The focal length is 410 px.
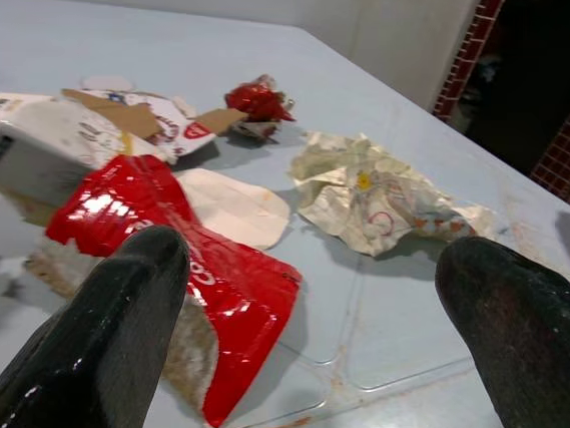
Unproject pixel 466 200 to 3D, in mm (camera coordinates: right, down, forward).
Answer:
(154, -11, 342)

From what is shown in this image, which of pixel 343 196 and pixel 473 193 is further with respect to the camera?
pixel 473 193

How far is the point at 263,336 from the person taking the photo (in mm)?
165

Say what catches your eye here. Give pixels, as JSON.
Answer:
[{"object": "red wrapper", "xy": [192, 268]}]

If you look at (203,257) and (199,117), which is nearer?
(203,257)

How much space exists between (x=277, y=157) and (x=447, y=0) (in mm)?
847

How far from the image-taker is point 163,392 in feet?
0.51

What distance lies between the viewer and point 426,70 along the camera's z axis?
1.03 metres

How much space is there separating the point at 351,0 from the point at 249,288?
33.75 inches

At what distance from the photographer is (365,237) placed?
0.25 metres

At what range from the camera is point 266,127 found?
0.34m

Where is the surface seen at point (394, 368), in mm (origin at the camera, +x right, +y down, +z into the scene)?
(51, 72, 187)

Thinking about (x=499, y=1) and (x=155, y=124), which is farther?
(x=499, y=1)

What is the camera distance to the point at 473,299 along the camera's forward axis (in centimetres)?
8.6

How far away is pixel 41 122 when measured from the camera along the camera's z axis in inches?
7.09

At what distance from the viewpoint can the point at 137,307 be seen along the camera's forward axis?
6.8 centimetres

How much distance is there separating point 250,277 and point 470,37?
3.395 ft

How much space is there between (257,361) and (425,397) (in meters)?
0.08
